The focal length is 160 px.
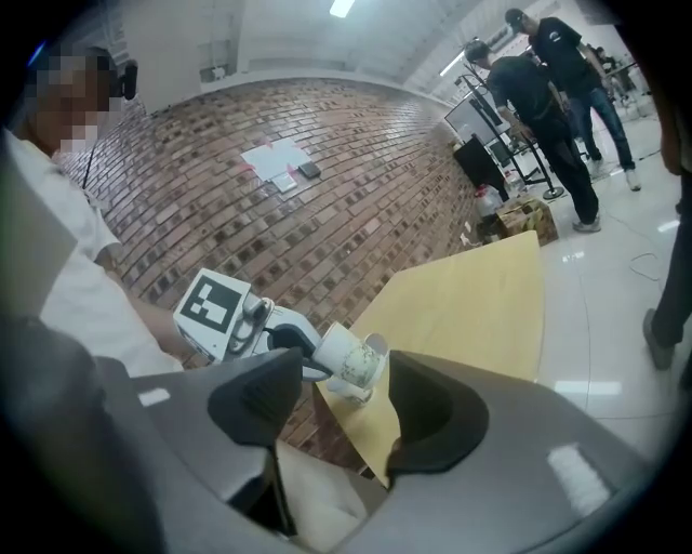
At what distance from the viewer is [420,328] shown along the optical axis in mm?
380

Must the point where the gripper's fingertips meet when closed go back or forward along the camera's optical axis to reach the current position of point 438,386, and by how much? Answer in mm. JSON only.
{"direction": "back", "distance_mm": 52}

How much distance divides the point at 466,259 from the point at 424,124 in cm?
231.9

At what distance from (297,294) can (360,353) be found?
1.563ft

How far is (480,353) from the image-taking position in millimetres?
212

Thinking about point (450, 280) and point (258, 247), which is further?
point (258, 247)

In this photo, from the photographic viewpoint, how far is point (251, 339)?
0.561 ft

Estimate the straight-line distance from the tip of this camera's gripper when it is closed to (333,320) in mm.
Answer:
574

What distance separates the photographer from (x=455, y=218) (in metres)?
1.278

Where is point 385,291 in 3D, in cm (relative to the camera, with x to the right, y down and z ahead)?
(17.8, 10.1, 72.1)

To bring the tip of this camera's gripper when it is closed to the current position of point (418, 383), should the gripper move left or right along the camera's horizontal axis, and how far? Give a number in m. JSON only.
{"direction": "right", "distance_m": 0.042}

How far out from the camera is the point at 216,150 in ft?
1.864

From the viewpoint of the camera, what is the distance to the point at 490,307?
0.857 feet

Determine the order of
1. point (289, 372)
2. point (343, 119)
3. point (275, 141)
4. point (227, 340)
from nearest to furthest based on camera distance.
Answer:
1. point (289, 372)
2. point (227, 340)
3. point (275, 141)
4. point (343, 119)

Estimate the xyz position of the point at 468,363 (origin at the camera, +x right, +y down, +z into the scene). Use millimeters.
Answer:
(207, 159, 216)

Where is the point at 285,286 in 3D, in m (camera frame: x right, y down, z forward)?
(-0.231, 0.066, 0.607)

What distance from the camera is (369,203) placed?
0.867 metres

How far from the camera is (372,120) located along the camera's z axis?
1118 millimetres

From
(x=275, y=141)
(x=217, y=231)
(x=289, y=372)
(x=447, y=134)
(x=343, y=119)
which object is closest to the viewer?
(x=289, y=372)

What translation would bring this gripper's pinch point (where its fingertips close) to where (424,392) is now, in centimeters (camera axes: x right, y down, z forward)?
(4.3, 0.4, -4.5)

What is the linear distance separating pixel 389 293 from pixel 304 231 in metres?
0.452

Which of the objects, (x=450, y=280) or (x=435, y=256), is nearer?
(x=450, y=280)

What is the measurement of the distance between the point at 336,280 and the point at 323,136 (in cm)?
88.5

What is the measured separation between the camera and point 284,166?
0.701m

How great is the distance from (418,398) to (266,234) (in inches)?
26.92

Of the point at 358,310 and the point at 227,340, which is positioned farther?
the point at 358,310

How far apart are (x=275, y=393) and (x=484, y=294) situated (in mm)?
413
